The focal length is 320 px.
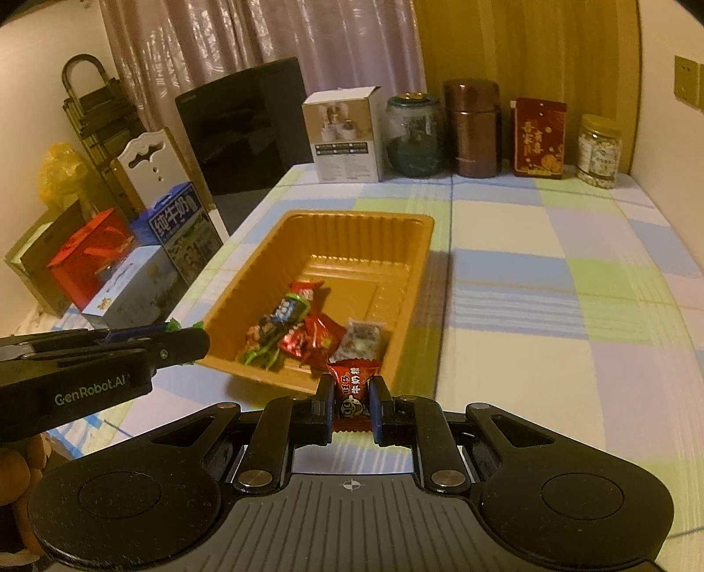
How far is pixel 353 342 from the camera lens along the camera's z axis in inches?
12.53

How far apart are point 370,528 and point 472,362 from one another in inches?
11.67

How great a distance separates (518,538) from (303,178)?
0.760 m

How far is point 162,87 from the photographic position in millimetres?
1415

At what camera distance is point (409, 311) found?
295 millimetres

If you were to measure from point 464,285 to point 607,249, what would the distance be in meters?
0.257

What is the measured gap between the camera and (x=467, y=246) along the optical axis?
447 mm

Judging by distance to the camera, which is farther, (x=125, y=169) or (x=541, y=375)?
(x=125, y=169)

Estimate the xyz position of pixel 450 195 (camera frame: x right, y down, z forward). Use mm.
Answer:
(180, -199, 561)

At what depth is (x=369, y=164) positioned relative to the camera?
0.606 meters

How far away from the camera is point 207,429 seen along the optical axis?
0.073 metres

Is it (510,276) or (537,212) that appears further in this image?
(537,212)

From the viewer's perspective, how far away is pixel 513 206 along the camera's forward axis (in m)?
0.500

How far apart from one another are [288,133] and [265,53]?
2.781 feet

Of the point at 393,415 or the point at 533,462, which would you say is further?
the point at 393,415

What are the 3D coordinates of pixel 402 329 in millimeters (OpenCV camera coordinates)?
(44, 22, 282)

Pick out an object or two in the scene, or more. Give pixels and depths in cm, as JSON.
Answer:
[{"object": "red candy", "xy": [354, 392], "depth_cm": 13.2}, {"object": "checked bench", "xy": [550, 308], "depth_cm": 33.8}]

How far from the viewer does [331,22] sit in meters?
1.088
